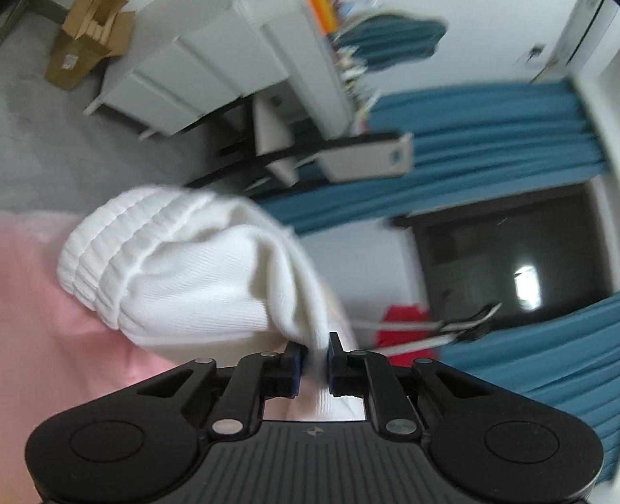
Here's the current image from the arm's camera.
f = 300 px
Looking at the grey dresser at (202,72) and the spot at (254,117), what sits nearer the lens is the grey dresser at (202,72).
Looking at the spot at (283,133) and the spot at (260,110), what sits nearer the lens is the spot at (260,110).
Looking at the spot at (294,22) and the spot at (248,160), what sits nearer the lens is the spot at (294,22).
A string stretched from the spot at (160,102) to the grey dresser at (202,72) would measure 193 mm.
